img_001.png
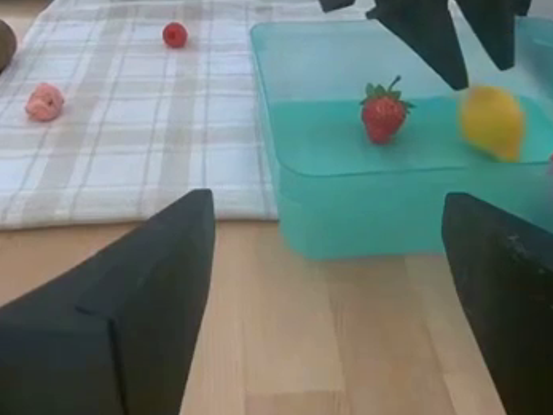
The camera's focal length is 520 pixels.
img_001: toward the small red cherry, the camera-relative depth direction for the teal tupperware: farther
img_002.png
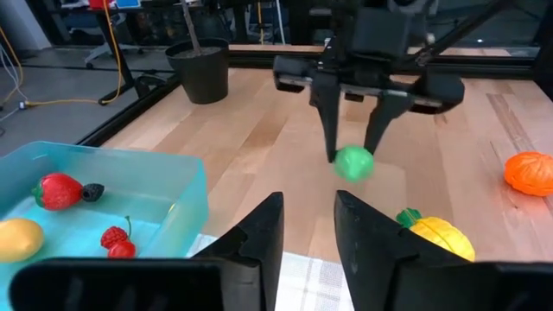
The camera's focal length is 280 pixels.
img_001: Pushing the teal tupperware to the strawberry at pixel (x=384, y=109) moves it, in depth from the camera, farther
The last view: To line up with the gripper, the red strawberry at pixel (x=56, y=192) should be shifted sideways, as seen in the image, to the right.
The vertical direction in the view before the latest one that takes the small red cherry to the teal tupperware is down.
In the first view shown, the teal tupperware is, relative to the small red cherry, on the right.
